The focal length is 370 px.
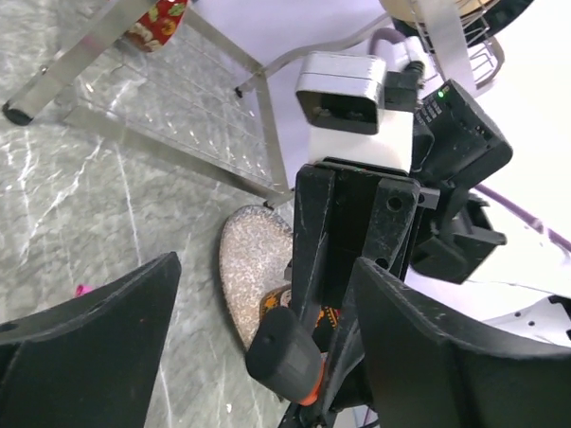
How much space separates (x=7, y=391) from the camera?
57 mm

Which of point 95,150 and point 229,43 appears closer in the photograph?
point 95,150

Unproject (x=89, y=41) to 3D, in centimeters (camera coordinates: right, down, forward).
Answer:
(-15.3, -13.5, 28.6)

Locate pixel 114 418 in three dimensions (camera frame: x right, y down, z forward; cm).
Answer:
(-4.4, 5.3, 9.3)

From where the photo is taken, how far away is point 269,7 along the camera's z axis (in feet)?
2.402

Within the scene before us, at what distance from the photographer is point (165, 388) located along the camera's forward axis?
0.348 meters

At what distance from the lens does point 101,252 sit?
35.1cm

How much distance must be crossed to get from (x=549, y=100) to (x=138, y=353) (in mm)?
715

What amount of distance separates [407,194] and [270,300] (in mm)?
350

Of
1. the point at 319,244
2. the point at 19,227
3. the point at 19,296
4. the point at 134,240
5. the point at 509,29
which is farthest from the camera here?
the point at 509,29

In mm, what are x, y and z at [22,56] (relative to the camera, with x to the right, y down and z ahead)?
(-264, -158, 366)

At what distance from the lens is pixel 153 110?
0.507 m

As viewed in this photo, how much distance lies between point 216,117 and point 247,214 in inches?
7.62

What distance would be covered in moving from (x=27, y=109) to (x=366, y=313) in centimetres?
35.6

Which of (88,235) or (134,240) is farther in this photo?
(134,240)

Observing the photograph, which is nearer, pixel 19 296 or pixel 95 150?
pixel 19 296

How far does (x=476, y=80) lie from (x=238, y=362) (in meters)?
0.476

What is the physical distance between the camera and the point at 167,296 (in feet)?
0.443

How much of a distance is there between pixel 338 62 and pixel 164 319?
14.0 centimetres

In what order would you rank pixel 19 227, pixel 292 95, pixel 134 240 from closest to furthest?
pixel 19 227 → pixel 134 240 → pixel 292 95

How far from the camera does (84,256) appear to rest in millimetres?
336

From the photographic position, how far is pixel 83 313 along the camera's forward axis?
84mm

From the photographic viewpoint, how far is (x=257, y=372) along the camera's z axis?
0.528ft
